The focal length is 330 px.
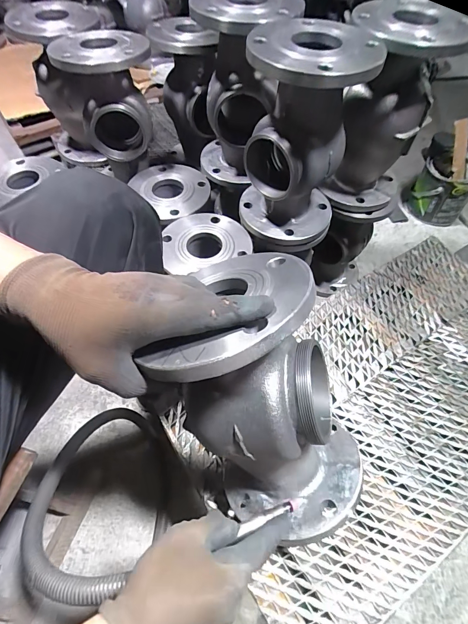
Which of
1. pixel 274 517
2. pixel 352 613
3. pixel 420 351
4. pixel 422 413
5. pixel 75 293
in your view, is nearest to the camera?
pixel 75 293

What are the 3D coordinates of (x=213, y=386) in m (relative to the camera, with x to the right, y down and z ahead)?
(-0.019, 0.069, 0.304)

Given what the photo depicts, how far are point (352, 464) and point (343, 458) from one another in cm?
1.4

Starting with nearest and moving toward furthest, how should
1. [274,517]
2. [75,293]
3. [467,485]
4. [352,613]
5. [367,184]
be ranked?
[75,293]
[274,517]
[352,613]
[467,485]
[367,184]

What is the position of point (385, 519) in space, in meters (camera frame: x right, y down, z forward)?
(0.209, 0.287, 0.455)

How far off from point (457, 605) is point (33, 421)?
0.739 meters

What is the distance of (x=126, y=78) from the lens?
60.1 cm

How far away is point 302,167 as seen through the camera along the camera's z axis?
1.684 feet

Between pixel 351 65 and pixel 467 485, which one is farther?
pixel 467 485

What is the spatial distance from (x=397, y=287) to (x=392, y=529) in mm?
426

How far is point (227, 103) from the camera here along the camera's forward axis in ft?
1.983

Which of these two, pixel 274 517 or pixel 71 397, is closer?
pixel 274 517

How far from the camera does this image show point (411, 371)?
1.880 ft

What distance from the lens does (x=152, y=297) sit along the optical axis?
24.4cm

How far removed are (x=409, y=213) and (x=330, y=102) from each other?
0.834 metres

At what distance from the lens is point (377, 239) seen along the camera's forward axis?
1.027m

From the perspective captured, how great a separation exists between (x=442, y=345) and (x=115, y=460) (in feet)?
2.175

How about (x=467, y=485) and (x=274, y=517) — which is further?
(x=467, y=485)

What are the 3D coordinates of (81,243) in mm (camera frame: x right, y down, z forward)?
(-167, -75, 360)

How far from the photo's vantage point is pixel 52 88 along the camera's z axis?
2.340 feet

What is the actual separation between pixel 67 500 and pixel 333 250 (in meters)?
0.749

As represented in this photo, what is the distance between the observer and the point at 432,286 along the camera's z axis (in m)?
0.678

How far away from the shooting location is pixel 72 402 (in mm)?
725
